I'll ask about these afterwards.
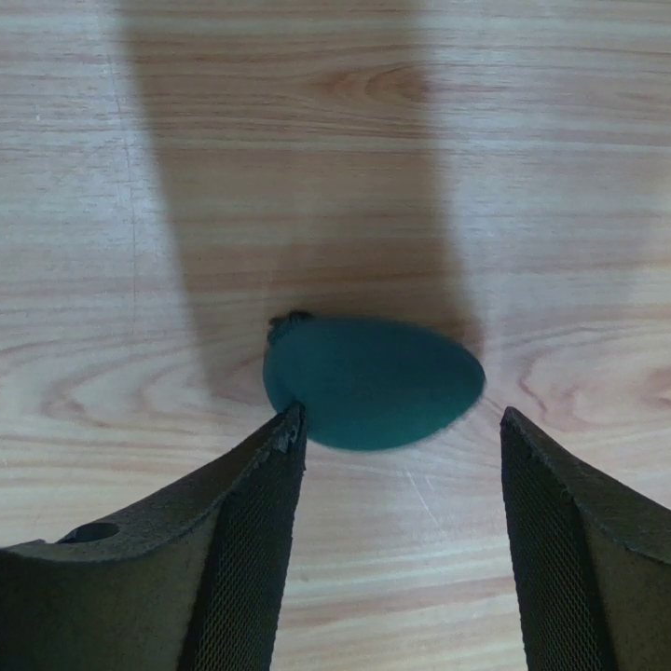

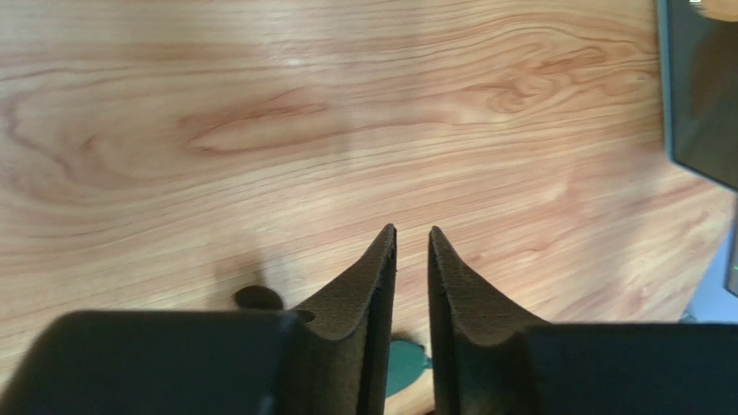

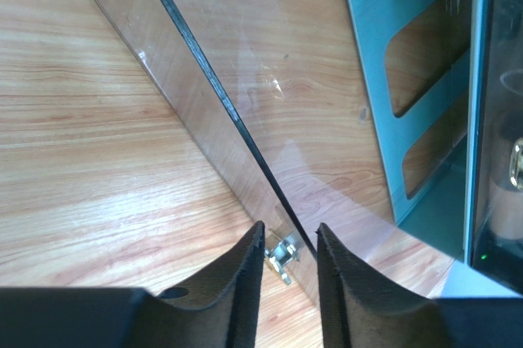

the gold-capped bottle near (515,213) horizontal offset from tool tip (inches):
6 right
